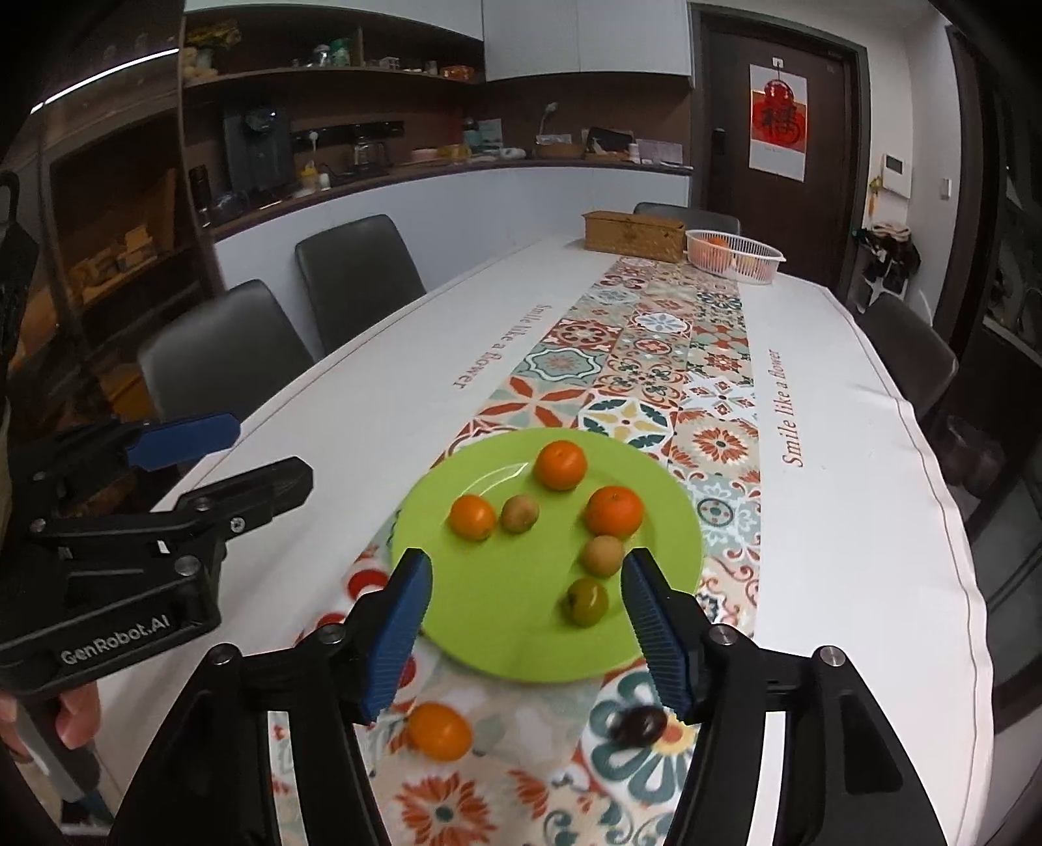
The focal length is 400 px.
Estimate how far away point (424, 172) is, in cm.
121.7
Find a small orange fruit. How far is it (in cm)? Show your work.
Position in the image: (559, 468)
Edge pixels: (549, 488), (573, 442)
Apparent span = √((573 - 549)² + (488 - 442)²) = 52 px
Physical span ≈ 4.1 cm
Depth = focal length × physical span / apparent span = 400 × 4.1 / 52 = 31.5 cm
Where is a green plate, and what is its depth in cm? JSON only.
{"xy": [493, 612], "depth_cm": 24.6}
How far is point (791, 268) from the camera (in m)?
1.811
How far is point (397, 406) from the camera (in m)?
0.444
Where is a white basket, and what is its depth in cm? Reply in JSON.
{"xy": [747, 259], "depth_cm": 78.3}
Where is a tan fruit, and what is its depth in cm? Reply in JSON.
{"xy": [519, 515], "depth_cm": 28.6}
